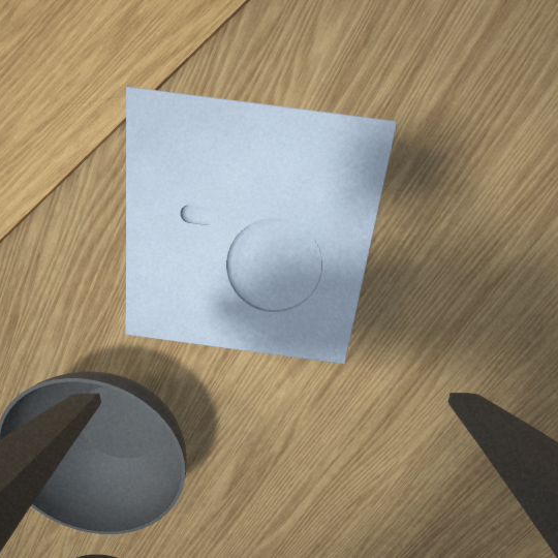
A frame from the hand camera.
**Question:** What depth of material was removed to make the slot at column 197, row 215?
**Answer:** 0.003 meters

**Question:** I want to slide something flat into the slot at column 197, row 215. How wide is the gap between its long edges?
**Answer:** 0.009 meters

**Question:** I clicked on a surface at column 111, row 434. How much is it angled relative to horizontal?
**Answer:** 0 deg

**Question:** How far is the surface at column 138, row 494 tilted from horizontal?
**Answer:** 51 deg

